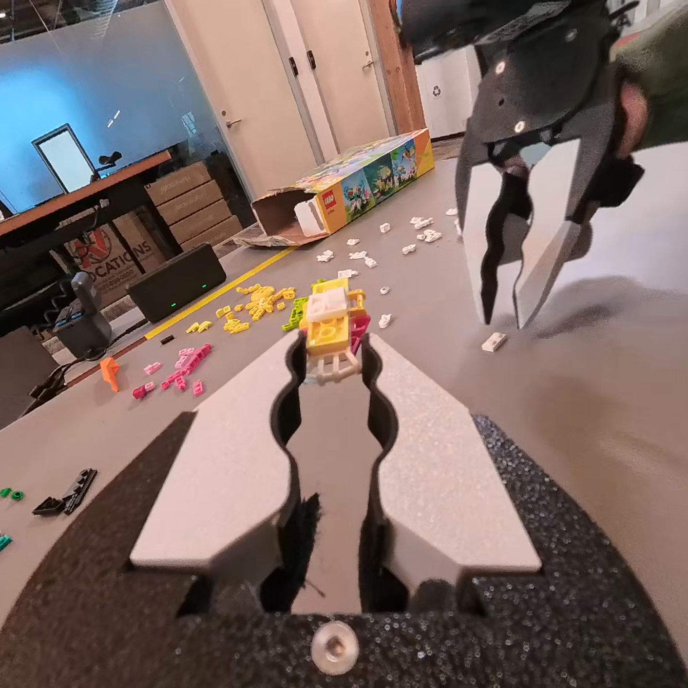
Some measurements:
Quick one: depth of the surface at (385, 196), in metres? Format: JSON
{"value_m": 0.646}

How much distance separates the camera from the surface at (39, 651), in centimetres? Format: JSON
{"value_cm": 4.8}

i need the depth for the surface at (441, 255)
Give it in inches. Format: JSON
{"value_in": 15.9}

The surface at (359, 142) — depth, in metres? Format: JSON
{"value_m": 4.908}

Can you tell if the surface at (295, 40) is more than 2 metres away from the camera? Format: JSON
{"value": true}

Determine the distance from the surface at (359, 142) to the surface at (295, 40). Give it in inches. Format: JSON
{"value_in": 47.5}

